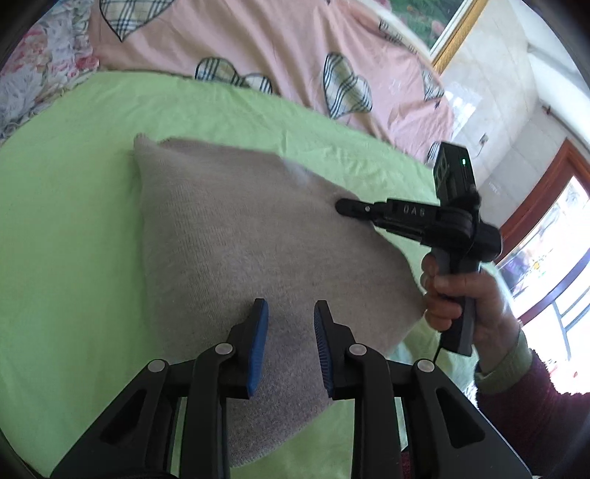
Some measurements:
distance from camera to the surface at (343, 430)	5.7 inches.
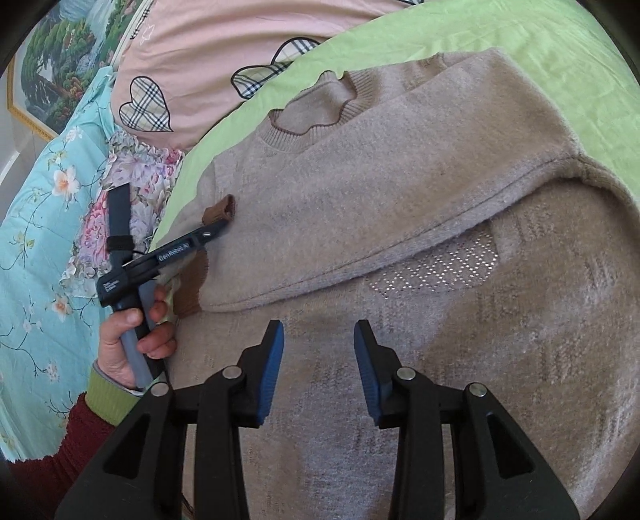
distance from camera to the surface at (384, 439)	4.1 inches.
